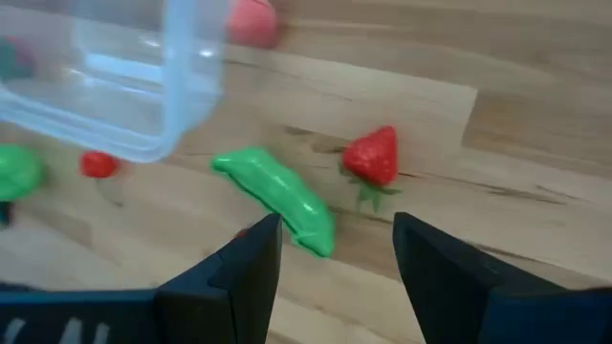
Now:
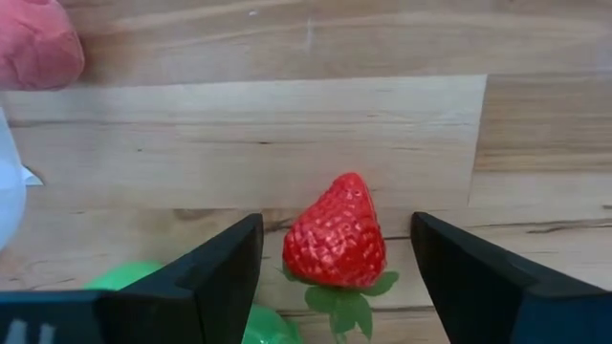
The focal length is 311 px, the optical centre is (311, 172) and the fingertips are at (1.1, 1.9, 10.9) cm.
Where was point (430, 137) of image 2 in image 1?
[440, 116]
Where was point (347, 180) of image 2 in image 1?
[386, 129]
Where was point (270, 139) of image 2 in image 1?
[352, 98]
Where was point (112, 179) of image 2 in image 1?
[263, 101]
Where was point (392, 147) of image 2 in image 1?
[417, 117]
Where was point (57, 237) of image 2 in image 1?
[222, 127]
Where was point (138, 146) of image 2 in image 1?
[282, 86]
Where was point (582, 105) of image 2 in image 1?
[533, 118]
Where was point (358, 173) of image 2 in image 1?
[393, 127]
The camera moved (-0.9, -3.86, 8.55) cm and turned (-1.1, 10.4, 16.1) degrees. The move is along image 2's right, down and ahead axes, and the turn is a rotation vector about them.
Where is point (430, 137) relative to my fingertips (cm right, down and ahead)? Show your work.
In image 1: (440, 116)
Lens distortion: small
Without the rotation = (440, 116) rotated by (1.1, -10.4, -16.1) degrees = (359, 88)
Disparity in x = 359 - 430 = -71 px
Pixels from centre = 359 - 311 = 48 px
Depth = (focal length * move right - pixels from centre * move ahead) / disparity = (311 * (-0.9) - 48 * 8.55) / (-71) = (-279.9 - 410.4) / (-71) = -690.3 / (-71) = 9.7 cm
Right of the camera = (x - centre x) * depth / focal length = (430 - 311) * 9.7 / 311 = 3.7 cm
Down from the camera = (y - centre y) * depth / focal length = (137 - 172) * 9.7 / 311 = -1.1 cm
Offset = (right, down, depth) - fingertips = (3.7, -1.1, 9.7) - (1.1, 1.9, 10.9) = (2.6, -3.0, -1.2) cm
Is that point where the fingertips would close? no
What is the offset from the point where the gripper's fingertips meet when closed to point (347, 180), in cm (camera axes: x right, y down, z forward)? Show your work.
In image 1: (386, 129)
Lens distortion: small
Without the rotation = (386, 129) rotated by (1.1, -10.4, -16.1) degrees = (314, 113)
Disparity in y = 113 - 180 = -67 px
Pixels from centre = 113 - 172 = -59 px
Depth = (focal length * move down - pixels from centre * move ahead) / disparity = (311 * (-3.86) - (-59) * 8.55) / (-67) = (-1200.46 - (-504.45)) / (-67) = -696.01 / (-67) = 10.4 cm
Right of the camera = (x - centre x) * depth / focal length = (347 - 311) * 10.4 / 311 = 1.2 cm
Down from the camera = (y - centre y) * depth / focal length = (180 - 172) * 10.4 / 311 = 0.3 cm
Offset = (right, down, depth) - fingertips = (1.2, 0.3, 10.4) - (1.1, 1.9, 10.9) = (0.1, -1.6, -0.5) cm
Is that point where the fingertips would close? maybe
